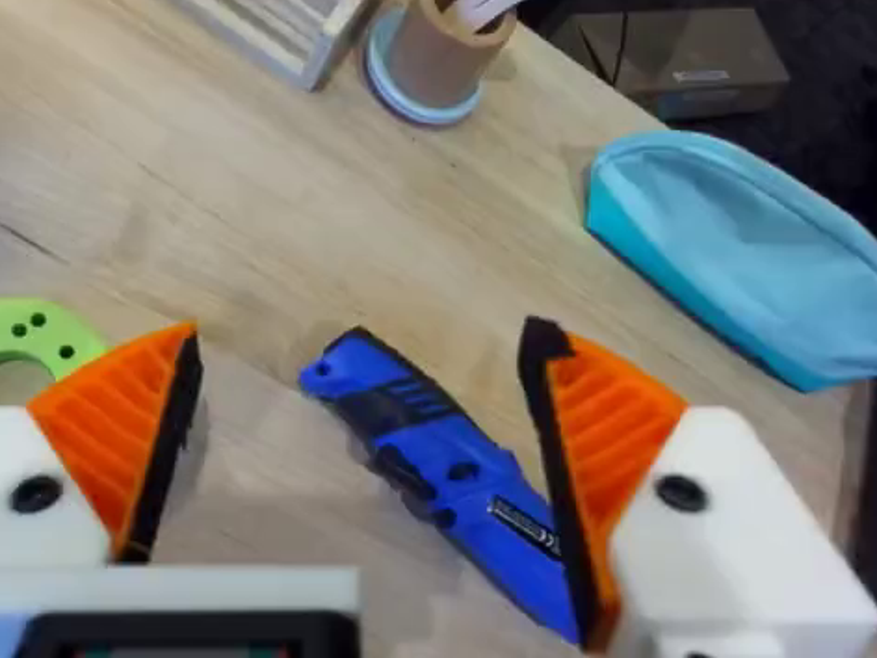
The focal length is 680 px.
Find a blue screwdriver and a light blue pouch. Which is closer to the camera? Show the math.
Blue screwdriver: at (441, 461), depth ≈ 32.2 cm
Light blue pouch: at (759, 250), depth ≈ 40.8 cm
Depths: 32.2 < 40.8
Closer: blue screwdriver
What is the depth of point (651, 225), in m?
0.419
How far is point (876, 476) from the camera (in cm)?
45.4
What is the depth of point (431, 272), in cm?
39.6
